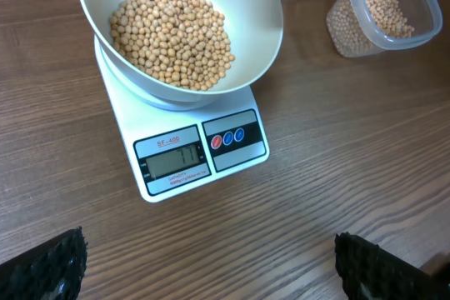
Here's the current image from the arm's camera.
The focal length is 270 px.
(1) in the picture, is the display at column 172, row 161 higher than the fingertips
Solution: Yes.
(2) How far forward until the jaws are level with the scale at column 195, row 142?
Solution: 18.4 cm.
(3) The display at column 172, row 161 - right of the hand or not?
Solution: No
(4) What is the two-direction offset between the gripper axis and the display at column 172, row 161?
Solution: The gripper should go 4.4 cm left and 5.6 cm down.
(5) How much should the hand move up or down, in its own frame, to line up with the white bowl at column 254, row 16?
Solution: Move the gripper 7.4 cm up.
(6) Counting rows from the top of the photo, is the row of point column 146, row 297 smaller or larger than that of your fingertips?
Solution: The row number is larger for point column 146, row 297.
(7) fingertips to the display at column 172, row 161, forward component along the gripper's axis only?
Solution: Around 16.6 cm forward.
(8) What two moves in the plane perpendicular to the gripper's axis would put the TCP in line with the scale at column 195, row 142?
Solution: The alignment correction needed for the scale at column 195, row 142 in the gripper's frame is 2.3 cm left and 4.3 cm down.
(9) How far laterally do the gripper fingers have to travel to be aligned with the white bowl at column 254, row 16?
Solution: About 3.6 cm right.
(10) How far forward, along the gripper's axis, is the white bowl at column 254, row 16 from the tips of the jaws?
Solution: About 22.5 cm, forward only.
